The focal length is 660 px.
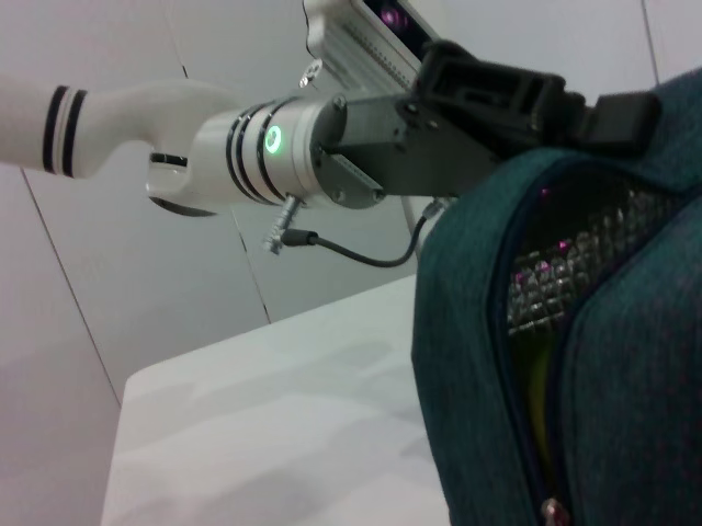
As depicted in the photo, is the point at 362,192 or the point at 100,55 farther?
the point at 100,55

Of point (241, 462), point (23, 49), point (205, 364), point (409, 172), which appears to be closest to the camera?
point (409, 172)

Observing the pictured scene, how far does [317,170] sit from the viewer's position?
292mm

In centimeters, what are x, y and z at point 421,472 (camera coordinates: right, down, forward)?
(3.5, 11.5, 36.9)

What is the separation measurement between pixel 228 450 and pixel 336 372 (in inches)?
4.61

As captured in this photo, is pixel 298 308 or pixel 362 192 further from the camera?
pixel 298 308

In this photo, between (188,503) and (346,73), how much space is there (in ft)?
0.875

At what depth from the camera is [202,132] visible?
1.124ft

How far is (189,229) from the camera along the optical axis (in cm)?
143.9

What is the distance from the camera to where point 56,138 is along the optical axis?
0.354 m

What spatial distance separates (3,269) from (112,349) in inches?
10.89

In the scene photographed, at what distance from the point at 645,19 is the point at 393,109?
0.452 metres

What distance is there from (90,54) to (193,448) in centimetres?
108.8

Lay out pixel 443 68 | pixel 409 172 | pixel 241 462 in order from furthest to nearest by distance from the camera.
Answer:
pixel 241 462
pixel 409 172
pixel 443 68

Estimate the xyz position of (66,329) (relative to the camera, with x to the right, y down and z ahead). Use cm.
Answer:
(-63.3, 13.9, 145.3)

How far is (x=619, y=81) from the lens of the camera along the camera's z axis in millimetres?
667

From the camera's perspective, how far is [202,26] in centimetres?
133.3

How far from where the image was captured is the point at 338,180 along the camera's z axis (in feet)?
0.985

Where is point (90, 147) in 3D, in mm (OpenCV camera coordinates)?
(-143, -63, 358)

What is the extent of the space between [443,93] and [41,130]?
234 millimetres

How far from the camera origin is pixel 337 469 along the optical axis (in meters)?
0.394

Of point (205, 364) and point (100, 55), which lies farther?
point (100, 55)

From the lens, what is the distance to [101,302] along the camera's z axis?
145.4 centimetres
